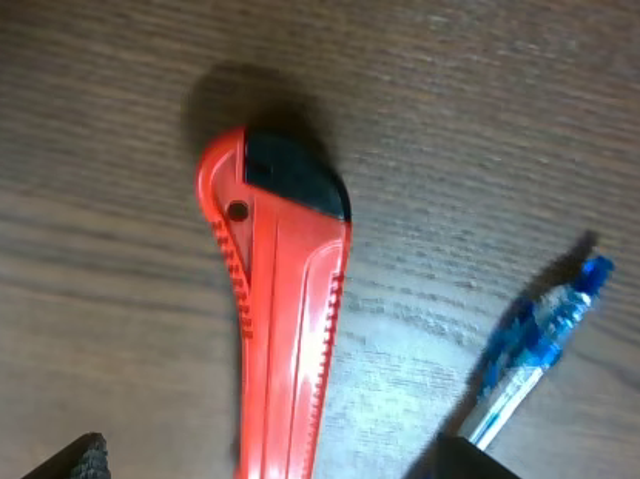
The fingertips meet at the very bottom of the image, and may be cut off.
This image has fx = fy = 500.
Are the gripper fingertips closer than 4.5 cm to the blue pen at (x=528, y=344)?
no
